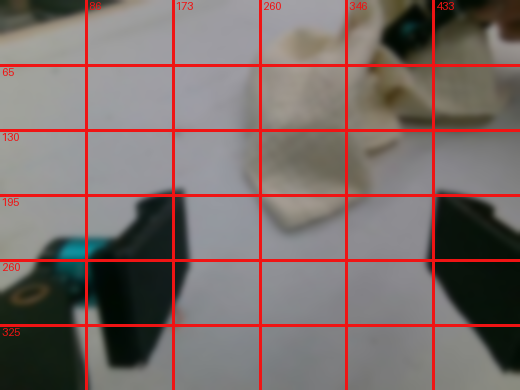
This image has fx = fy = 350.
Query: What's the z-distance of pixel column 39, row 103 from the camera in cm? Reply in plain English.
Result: 28.5 cm.
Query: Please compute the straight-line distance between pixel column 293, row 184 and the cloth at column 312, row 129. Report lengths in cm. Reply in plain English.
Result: Roughly 3.5 cm in a straight line.
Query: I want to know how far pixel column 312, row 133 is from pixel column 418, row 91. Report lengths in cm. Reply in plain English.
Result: About 9.2 cm apart.
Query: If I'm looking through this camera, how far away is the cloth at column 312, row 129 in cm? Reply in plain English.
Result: Depth: 21.1 cm.
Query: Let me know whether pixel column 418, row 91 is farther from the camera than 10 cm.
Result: Yes.
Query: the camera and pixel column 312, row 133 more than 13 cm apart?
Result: Yes.
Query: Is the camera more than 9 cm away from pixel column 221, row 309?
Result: Yes.
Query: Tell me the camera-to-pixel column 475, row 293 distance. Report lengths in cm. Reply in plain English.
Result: Around 8.1 cm.
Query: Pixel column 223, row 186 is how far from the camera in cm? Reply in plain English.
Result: The camera is 21.7 cm from pixel column 223, row 186.
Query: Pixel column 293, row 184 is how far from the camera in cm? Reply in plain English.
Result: It's 21.6 cm away.
